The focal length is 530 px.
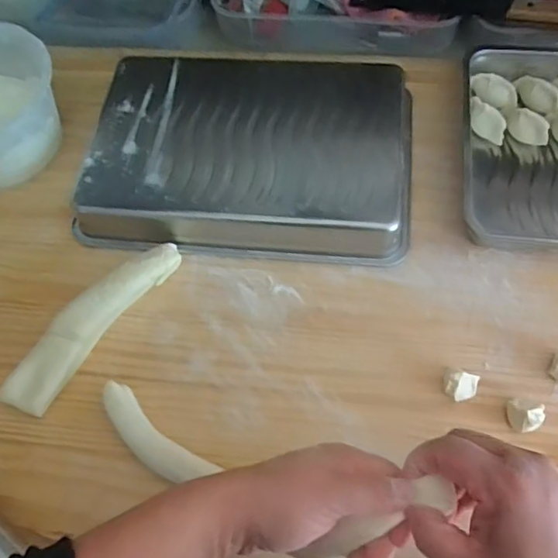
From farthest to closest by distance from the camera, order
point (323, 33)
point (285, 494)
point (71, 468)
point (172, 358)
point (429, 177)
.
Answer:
point (323, 33), point (429, 177), point (172, 358), point (71, 468), point (285, 494)

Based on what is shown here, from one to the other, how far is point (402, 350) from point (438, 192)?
0.554ft

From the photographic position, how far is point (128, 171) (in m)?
0.508

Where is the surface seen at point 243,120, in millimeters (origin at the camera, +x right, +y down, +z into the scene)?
(-35, -158, 532)

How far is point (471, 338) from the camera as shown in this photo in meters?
0.454

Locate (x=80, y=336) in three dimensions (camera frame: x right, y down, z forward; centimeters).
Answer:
(-16.7, 4.9, 45.0)

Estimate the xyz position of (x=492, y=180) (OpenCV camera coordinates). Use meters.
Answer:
(0.307, -0.142, 0.768)

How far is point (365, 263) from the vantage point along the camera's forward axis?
493mm

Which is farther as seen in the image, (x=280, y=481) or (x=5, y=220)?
(x=5, y=220)

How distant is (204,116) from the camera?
53.7cm

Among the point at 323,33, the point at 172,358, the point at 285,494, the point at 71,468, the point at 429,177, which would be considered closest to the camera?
the point at 285,494

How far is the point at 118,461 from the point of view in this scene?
0.421m

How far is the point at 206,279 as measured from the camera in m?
0.498

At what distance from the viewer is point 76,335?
17.57 inches

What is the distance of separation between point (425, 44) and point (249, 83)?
0.236 m

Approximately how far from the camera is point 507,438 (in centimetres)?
41.6

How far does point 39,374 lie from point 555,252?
466 mm

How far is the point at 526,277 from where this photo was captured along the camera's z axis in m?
0.478

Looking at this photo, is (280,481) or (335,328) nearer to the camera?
(280,481)

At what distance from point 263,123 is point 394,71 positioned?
15.0cm

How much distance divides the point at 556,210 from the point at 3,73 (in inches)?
28.30

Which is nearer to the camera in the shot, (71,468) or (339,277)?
(71,468)

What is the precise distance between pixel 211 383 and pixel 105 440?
3.74 inches
